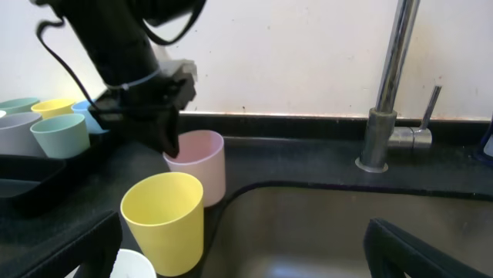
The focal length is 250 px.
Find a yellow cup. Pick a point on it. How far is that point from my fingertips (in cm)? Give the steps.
Where the fingertips would meet: at (246, 231), depth ≈ 9.7 cm
Yellow cup: at (162, 207), depth ≈ 27.0 cm
Forward = object depth − fingertip depth = 27.0 − 9.7 = 17.3 cm
Right of the fingertips ≈ -8.9 cm
Down from the fingertips ≈ 3.6 cm
Straight-line distance = √(forward² + right² + down²) = √(17.3² + (-8.9)² + 3.6²) = 19.8 cm
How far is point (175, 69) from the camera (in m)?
0.284
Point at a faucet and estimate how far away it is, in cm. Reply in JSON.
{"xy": [384, 136], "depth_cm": 38.2}
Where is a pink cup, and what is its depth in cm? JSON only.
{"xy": [208, 146], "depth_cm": 35.2}
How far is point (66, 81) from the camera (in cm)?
54.0
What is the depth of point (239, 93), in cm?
49.4
